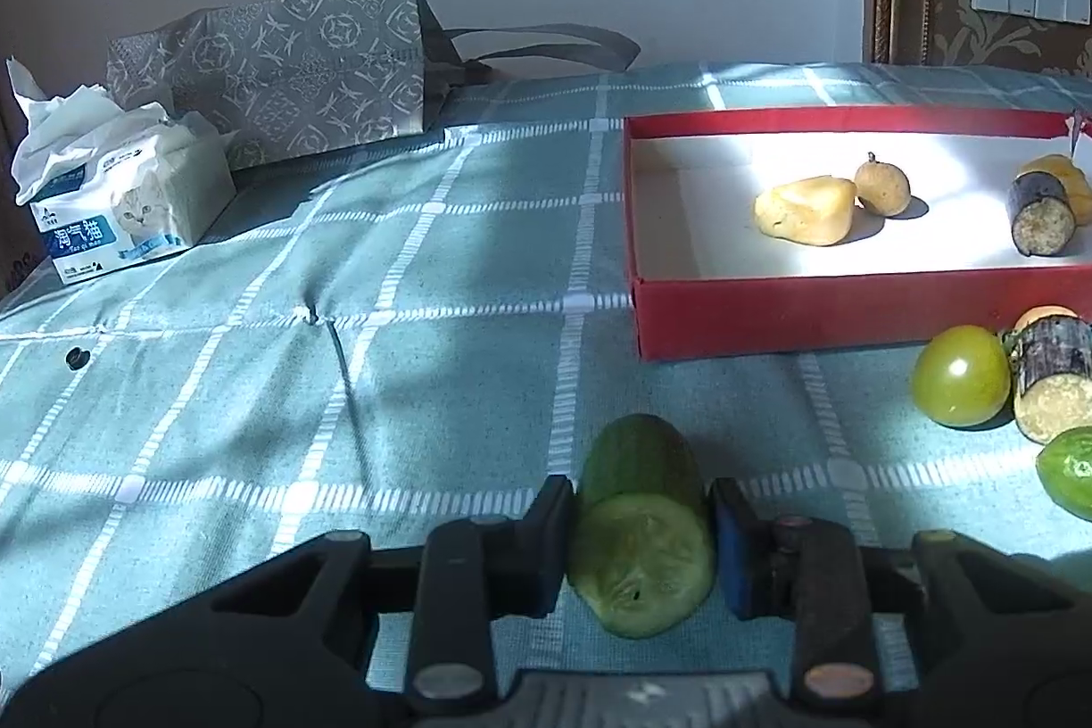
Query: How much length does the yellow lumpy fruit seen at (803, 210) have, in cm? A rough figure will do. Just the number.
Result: 5
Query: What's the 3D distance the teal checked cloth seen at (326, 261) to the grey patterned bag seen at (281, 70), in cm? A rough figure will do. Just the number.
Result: 22
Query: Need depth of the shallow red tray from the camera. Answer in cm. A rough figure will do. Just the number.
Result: 23
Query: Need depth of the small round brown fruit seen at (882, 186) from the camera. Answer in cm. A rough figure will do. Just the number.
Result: 31
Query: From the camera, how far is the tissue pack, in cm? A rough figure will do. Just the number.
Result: 32
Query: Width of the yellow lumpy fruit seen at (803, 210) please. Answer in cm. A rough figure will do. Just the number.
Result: 3
